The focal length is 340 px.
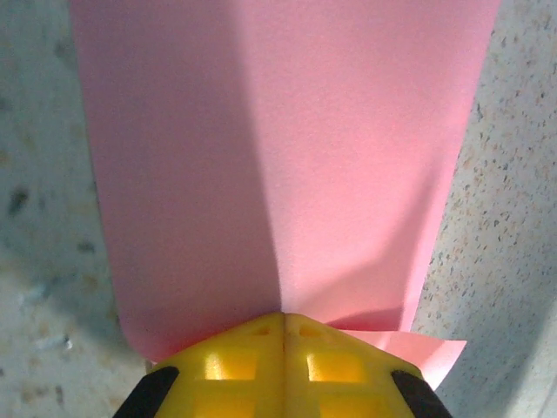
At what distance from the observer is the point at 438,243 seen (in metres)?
0.127

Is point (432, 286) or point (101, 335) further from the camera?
point (432, 286)

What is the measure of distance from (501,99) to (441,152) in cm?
3.6

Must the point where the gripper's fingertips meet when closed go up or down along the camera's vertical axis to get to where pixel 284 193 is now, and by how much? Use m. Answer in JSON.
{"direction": "up", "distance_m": 0.038}

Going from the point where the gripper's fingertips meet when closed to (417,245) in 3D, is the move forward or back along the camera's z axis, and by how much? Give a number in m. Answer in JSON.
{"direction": "forward", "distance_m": 0.023}

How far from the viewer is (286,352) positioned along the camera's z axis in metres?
0.070

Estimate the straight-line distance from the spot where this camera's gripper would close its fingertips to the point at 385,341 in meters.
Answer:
0.045

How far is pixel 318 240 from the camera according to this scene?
3.58 inches

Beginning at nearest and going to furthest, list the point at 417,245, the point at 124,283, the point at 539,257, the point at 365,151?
the point at 124,283
the point at 365,151
the point at 417,245
the point at 539,257

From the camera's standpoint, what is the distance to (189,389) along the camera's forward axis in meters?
0.058

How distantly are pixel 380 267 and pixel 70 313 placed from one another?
0.085 meters

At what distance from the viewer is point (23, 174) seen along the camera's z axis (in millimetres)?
52

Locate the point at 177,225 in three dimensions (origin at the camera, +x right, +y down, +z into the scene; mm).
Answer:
(-20, 3, 68)

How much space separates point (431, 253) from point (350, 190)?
0.173ft

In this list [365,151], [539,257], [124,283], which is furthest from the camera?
[539,257]

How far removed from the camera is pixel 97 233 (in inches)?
2.37

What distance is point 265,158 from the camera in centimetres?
7.5

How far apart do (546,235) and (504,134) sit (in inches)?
3.99

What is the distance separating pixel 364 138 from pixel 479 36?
0.053 m

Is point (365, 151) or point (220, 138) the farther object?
point (365, 151)

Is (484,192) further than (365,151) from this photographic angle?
Yes

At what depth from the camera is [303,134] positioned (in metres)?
0.078

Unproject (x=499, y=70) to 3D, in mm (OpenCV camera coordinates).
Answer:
(75, -47, 113)

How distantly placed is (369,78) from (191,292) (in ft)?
0.217

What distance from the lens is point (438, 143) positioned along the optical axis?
10.6cm

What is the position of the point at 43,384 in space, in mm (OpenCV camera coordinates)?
(-44, 33, 64)

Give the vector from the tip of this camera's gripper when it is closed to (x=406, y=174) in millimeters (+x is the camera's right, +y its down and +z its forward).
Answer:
(37, -44, 8)
